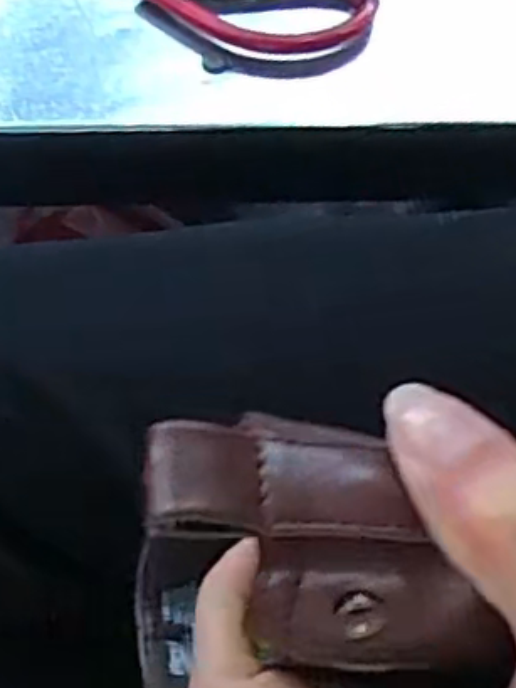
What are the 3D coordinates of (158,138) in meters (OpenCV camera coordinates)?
(-0.042, -0.087, 0.399)

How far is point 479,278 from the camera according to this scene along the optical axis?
0.42 meters

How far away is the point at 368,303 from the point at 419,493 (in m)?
0.24

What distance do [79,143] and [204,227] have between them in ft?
0.21

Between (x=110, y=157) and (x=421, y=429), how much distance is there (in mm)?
252

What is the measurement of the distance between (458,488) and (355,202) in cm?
25.5

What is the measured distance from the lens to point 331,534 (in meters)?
0.18

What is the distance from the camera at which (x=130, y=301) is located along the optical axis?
401mm

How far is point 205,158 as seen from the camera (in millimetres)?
405

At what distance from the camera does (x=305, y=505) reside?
17.9 centimetres

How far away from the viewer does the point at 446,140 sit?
0.41 metres

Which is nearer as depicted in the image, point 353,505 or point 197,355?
point 353,505

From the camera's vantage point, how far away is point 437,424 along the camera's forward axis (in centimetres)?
18.3

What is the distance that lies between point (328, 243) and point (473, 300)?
2.52 inches

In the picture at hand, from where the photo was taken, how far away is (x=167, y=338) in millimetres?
407

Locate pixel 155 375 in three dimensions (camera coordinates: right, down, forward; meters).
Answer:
(-0.043, 0.013, 0.406)

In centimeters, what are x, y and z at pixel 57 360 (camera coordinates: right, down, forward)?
(-8.2, 0.7, 39.4)

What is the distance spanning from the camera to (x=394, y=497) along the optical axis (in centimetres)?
18.3

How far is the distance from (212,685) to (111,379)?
20.8 cm
